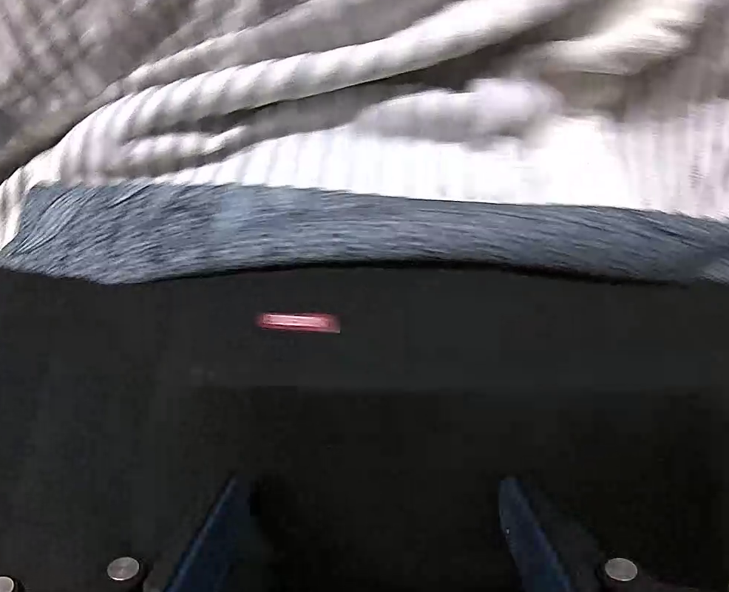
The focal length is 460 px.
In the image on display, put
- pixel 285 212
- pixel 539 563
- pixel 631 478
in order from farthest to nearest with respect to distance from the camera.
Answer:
pixel 285 212, pixel 631 478, pixel 539 563

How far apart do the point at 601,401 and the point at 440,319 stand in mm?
68

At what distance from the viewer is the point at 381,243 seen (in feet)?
0.57

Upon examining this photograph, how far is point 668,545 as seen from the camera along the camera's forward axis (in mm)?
121

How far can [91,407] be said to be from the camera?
157 millimetres

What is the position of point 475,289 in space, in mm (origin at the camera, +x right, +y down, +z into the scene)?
(42, -3, 171)

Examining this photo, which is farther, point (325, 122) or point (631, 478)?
point (325, 122)

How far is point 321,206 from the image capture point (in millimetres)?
181

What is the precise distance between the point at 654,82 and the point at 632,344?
0.18 meters

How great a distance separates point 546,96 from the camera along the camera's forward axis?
24.4 centimetres

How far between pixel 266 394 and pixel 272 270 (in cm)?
5.0

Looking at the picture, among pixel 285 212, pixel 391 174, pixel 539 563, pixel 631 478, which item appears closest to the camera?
pixel 539 563

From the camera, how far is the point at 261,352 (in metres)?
0.16

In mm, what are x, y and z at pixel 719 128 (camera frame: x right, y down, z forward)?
(229, -120, 220)

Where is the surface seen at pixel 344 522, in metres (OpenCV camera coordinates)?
(-0.007, 0.073, 0.136)

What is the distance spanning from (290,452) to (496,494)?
0.233ft

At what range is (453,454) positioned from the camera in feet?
0.47

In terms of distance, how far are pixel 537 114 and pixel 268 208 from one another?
17.1cm

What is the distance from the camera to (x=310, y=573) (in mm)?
128

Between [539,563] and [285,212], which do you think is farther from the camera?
[285,212]

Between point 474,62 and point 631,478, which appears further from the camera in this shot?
point 474,62

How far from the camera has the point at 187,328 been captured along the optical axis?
16.9 cm

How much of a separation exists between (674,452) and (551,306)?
76 millimetres
